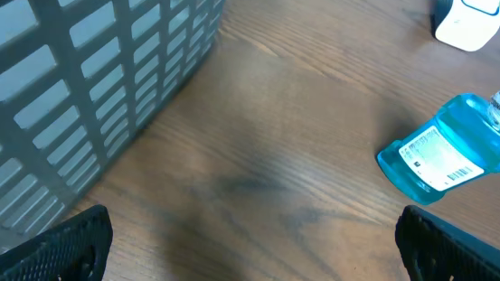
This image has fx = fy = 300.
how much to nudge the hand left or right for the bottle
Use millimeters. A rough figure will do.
right 193
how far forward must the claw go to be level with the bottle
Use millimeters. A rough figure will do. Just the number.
151
